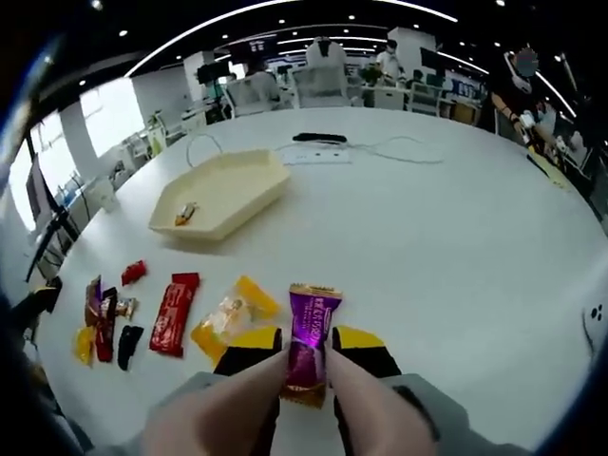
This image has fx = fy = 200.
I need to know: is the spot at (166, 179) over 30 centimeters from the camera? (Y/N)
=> Y
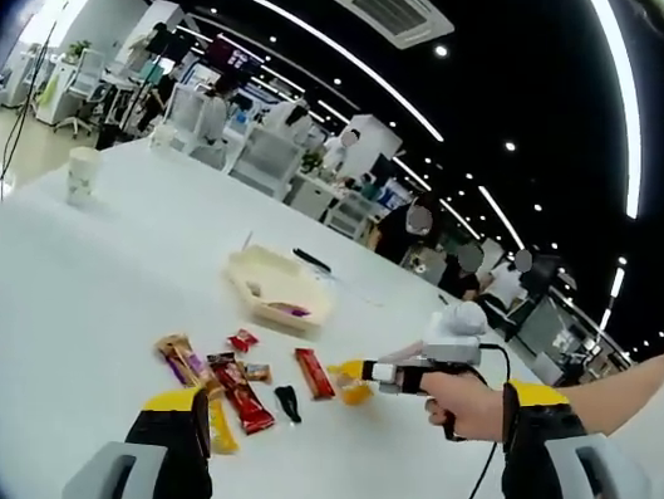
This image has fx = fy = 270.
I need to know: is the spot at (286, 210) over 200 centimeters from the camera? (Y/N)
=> N
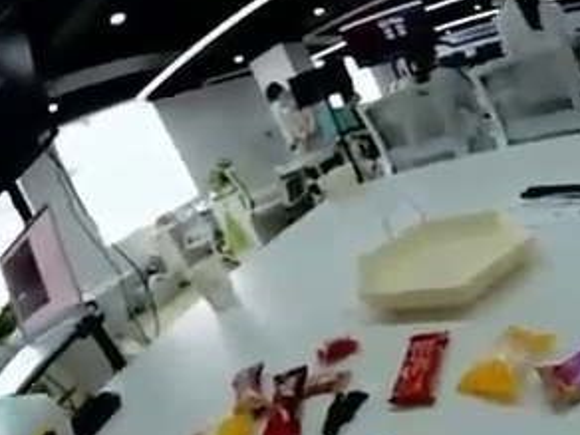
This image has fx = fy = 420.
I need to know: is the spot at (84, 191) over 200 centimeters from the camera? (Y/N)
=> Y
